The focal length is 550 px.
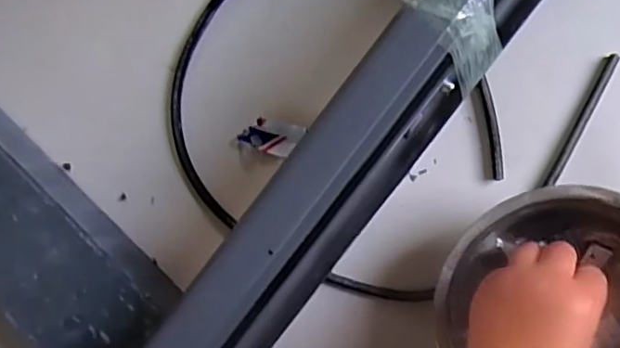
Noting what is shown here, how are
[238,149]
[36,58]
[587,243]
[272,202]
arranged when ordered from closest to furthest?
[272,202] < [587,243] < [238,149] < [36,58]

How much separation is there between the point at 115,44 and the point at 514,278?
1.375ft

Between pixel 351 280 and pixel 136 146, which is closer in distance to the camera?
pixel 351 280

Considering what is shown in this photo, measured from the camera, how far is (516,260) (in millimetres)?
385

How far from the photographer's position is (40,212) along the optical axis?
454mm

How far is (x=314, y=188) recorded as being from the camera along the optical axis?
0.35m

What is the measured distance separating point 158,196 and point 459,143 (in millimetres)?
267

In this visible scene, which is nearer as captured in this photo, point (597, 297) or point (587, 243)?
point (597, 297)

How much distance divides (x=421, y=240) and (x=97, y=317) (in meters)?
0.27

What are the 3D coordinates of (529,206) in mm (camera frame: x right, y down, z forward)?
(158, 23, 396)

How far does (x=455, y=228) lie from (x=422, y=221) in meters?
0.03

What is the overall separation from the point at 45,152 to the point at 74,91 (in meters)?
0.07

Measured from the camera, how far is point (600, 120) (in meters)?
0.43

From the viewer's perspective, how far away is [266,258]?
0.35 meters

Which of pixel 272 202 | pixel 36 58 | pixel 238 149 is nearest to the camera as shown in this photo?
pixel 272 202

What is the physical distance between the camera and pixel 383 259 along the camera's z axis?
1.503ft

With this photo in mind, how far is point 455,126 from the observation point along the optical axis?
456 millimetres

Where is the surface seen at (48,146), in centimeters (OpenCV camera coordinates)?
(-24.3, -2.6, 52.2)

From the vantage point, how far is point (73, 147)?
0.52 m

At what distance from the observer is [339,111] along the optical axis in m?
0.35

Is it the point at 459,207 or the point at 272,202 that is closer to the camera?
the point at 272,202

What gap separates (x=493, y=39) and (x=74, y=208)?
0.36m

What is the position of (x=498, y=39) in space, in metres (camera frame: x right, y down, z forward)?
(0.130, -0.093, 0.380)
